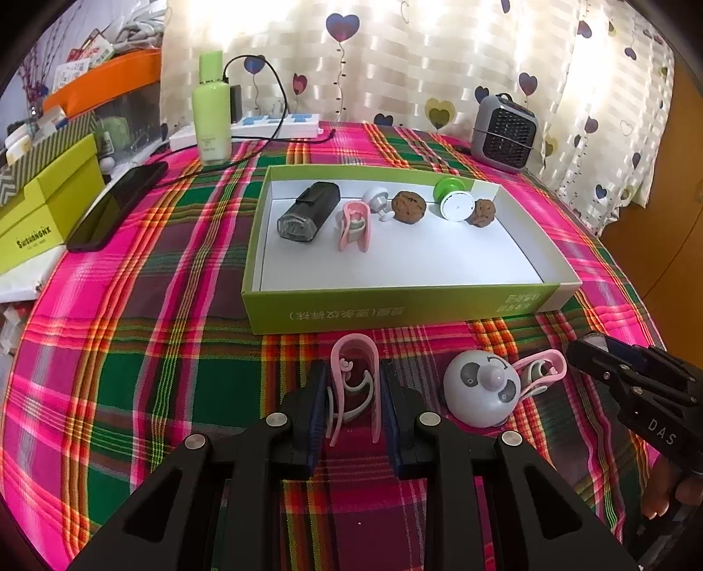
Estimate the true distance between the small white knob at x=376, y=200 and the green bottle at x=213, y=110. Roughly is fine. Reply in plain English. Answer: 23 cm or so.
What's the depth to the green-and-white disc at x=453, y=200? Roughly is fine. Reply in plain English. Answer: I'd estimate 22 cm.
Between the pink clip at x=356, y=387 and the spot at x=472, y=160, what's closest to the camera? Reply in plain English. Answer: That would be the pink clip at x=356, y=387.
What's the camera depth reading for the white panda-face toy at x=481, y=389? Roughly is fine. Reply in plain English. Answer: 12 cm, roughly.
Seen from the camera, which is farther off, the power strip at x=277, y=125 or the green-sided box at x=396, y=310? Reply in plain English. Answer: The power strip sits farther back.
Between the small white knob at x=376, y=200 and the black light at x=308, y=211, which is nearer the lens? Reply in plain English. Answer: It looks like the black light is nearer.
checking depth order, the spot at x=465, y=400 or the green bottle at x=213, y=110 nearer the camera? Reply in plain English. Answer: That's the spot at x=465, y=400.
